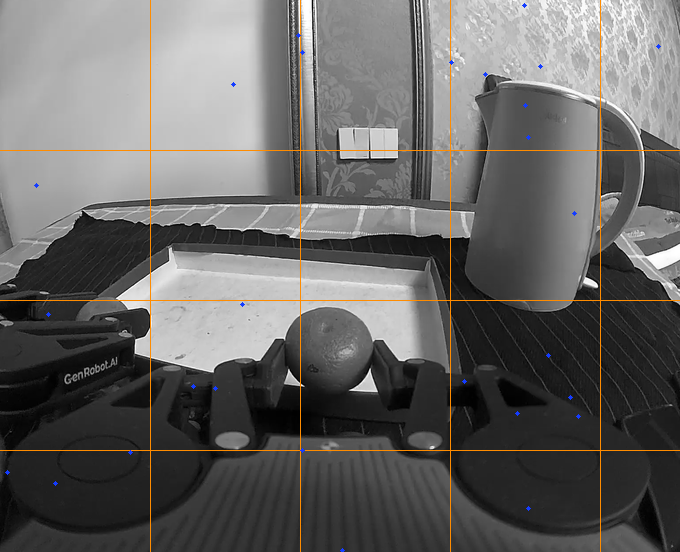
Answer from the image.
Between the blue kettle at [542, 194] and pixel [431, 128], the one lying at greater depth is pixel [431, 128].
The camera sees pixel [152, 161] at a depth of 35 inches.
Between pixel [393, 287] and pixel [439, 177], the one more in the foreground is pixel [393, 287].
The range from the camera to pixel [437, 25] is 31 inches.
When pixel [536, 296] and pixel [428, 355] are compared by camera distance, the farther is pixel [536, 296].
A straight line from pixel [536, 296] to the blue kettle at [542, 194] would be 4 inches long.
